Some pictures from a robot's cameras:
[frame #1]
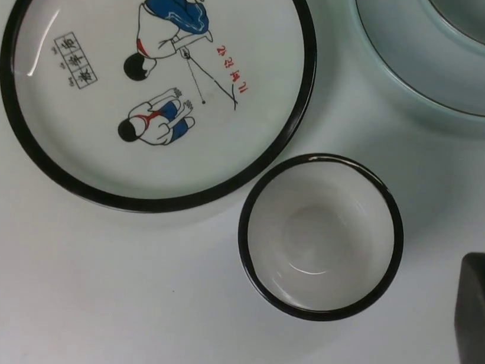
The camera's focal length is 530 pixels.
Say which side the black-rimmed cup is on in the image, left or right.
right

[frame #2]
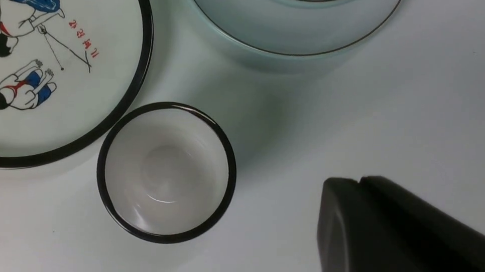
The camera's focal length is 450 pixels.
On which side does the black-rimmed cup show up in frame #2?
left

